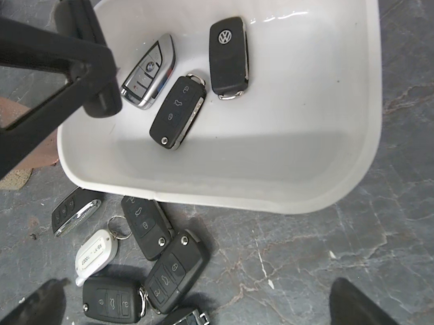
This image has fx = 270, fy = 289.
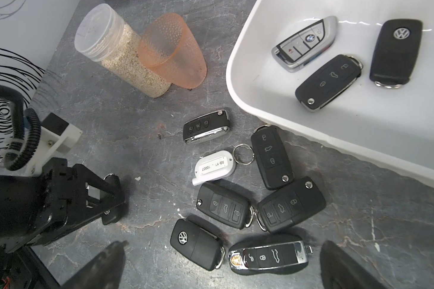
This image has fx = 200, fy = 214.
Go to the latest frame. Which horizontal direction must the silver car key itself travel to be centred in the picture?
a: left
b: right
a
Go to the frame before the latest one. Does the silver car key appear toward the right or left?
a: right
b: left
b
